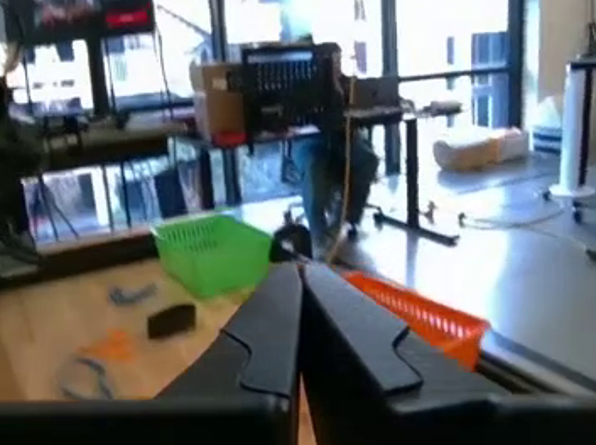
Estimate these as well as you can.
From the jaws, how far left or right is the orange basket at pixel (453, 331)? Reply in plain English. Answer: The left/right displacement of the orange basket at pixel (453, 331) relative to the tool tip is 0.146 metres to the right.
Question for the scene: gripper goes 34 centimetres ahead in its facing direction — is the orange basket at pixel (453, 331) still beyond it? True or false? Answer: false
